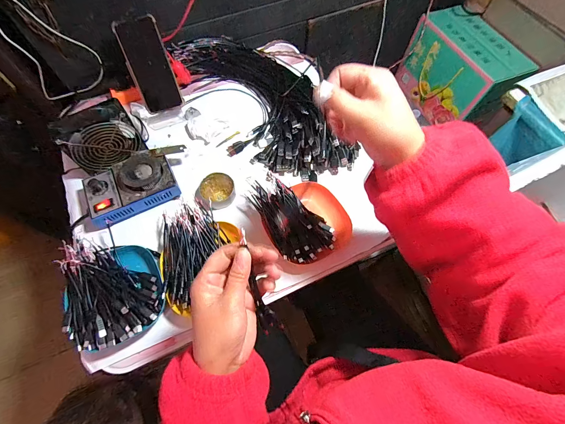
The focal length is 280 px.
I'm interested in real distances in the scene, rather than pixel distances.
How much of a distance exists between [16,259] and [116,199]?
1032 millimetres

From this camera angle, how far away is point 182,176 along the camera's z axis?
537 millimetres

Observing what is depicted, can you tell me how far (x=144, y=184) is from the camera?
1.570 ft

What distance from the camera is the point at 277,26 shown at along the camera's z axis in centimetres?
68.9

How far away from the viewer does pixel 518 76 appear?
0.747 m

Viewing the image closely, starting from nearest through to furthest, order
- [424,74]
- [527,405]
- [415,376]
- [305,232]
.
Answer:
[527,405], [415,376], [305,232], [424,74]

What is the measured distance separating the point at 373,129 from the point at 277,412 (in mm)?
405

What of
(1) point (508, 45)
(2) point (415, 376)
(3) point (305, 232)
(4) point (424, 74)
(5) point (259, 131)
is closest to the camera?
(2) point (415, 376)

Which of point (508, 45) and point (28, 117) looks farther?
point (508, 45)

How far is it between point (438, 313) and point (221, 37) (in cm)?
71.3

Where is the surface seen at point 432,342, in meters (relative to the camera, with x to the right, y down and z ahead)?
(0.262, 0.229, 0.495)

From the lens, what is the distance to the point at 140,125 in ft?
1.876

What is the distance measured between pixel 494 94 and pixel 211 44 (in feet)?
2.484

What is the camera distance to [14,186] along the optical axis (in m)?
0.779

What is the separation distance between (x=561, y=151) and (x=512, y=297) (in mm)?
428

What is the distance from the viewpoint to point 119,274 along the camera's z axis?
17.11 inches

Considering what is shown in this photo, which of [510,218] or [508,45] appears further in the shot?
[508,45]

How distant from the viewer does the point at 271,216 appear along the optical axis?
463 mm

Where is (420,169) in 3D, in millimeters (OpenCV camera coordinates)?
(128, -40, 259)

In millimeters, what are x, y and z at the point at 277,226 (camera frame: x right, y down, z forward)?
(-9, 24, 457)

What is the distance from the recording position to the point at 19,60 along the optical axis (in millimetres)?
526

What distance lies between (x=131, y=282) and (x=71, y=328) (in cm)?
9.4
